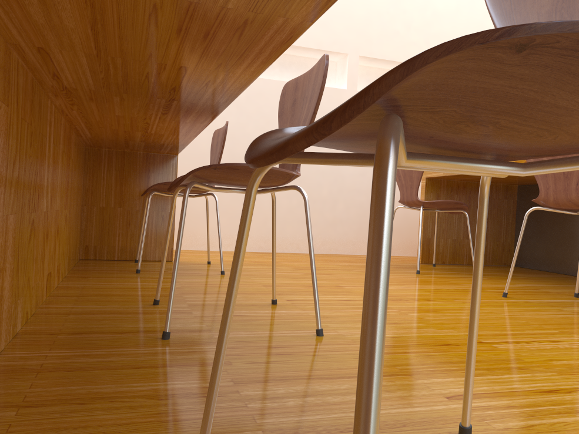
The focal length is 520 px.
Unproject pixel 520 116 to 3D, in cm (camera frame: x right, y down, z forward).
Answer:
(14, -6, 33)

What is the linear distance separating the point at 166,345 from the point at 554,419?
72cm

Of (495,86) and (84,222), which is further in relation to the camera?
(84,222)

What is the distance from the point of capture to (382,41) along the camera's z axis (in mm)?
3883

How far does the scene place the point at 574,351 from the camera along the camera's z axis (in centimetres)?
122

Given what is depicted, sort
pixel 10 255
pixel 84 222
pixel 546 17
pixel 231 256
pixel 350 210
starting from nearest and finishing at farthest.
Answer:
1. pixel 546 17
2. pixel 10 255
3. pixel 84 222
4. pixel 231 256
5. pixel 350 210

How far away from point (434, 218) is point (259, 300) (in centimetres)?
202

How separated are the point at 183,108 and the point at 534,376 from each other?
106cm

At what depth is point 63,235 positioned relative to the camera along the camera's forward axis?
186cm

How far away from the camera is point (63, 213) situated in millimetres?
1842

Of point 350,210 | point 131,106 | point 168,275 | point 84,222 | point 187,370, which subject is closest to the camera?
point 187,370

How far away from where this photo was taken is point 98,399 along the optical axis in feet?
2.54

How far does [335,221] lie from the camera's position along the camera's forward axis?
381 centimetres

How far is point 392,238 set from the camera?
3.95 meters

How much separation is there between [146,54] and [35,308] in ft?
2.56

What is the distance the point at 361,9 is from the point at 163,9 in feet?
11.2

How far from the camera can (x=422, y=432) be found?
71 cm

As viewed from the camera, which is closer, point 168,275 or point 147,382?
point 147,382

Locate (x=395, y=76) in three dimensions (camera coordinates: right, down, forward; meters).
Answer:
(0.05, -0.07, 0.27)

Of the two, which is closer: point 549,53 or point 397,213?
point 549,53

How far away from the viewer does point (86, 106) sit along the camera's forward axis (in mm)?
1472

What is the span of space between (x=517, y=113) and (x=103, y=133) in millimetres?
1938

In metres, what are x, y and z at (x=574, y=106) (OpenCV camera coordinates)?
(0.17, -0.07, 0.31)
